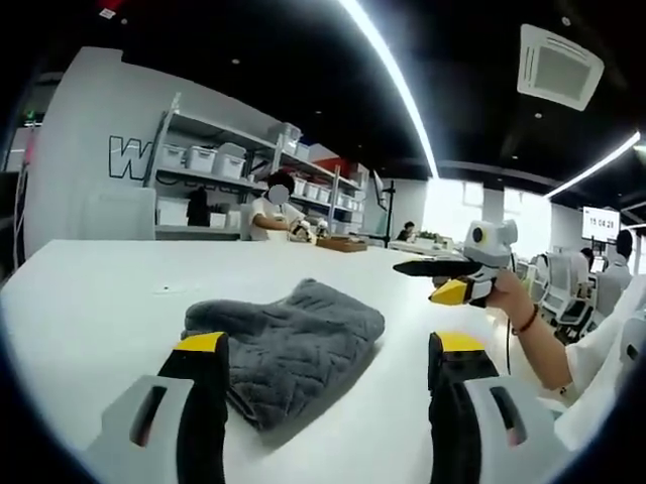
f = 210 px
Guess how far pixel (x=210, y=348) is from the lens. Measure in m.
0.083 m
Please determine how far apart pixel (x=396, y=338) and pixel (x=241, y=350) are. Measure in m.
0.249 m
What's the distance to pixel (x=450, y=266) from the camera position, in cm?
27.0 cm
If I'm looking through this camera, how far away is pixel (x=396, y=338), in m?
0.307 m
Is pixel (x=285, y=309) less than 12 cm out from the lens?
no
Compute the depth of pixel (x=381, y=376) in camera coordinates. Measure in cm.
21.0 cm
